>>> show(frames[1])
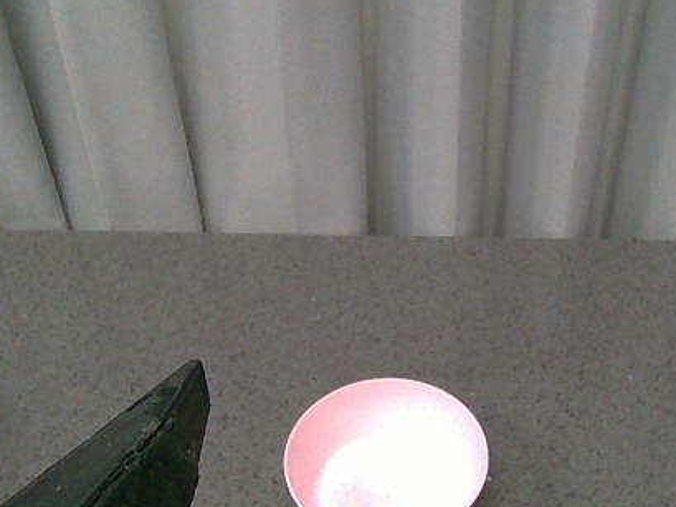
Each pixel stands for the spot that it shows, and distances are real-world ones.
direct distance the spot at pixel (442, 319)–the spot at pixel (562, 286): 13 cm.
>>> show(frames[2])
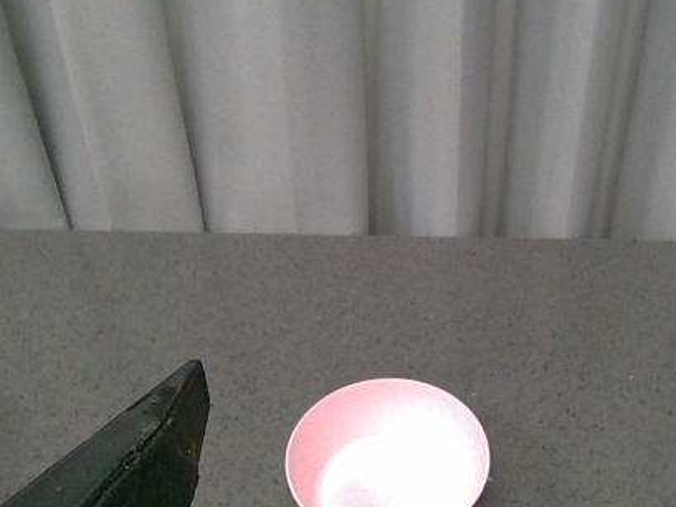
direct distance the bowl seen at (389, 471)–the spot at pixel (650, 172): 43 cm.
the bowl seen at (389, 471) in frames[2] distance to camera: 44 cm.
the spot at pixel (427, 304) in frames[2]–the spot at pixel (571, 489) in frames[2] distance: 22 cm.
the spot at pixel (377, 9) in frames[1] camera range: 59 cm.
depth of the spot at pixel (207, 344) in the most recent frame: 56 cm.
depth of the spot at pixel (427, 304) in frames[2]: 59 cm.
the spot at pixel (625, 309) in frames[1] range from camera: 57 cm.
